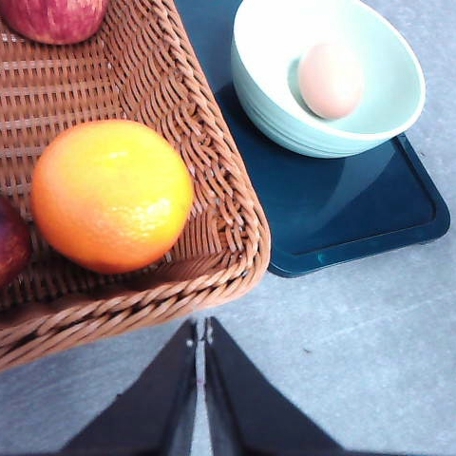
Does the egg at [331, 75] surpass 0.021 metres in width? Write 1 for yes and 0 for no.

1

Does the orange fruit at [111, 194] surpass 0.16 metres in width? Write 1 for yes and 0 for no.

0

